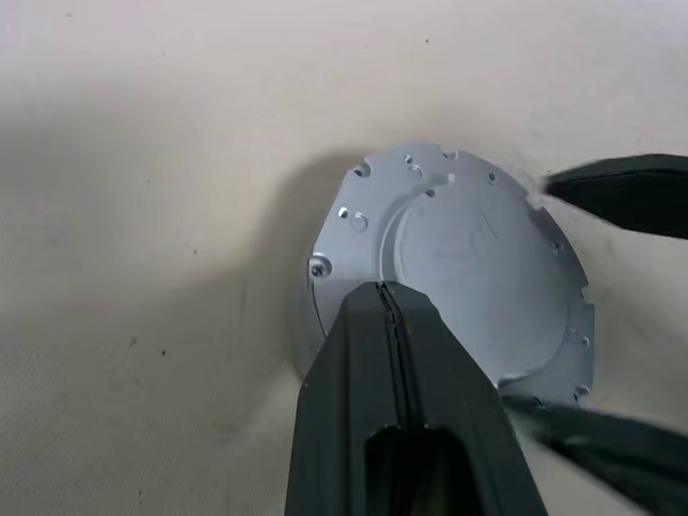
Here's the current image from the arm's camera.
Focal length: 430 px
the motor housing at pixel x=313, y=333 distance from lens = 10.4 cm
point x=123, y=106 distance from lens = 12.6 cm
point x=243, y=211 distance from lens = 13.0 cm
